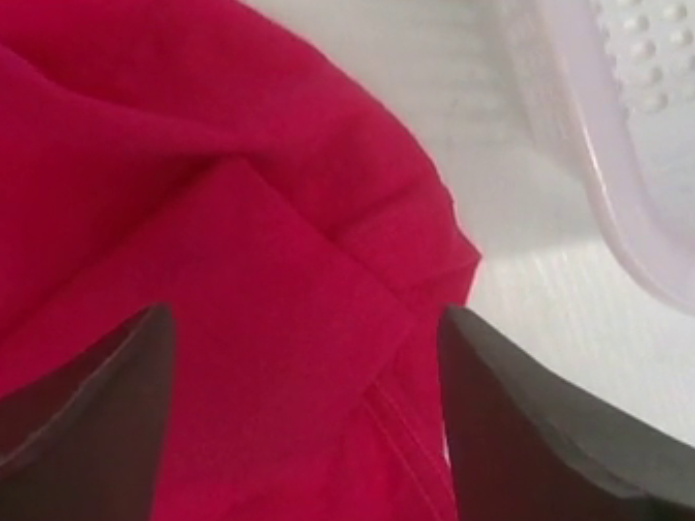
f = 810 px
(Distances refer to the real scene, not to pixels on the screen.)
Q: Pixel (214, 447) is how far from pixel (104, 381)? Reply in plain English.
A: The distance from pixel (104, 381) to pixel (214, 447) is 6.1 inches.
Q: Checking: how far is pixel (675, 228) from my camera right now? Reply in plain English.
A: From where the picture was taken, pixel (675, 228) is about 7.5 inches away.
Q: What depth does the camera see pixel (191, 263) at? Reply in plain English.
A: The range from the camera to pixel (191, 263) is 9.8 inches.
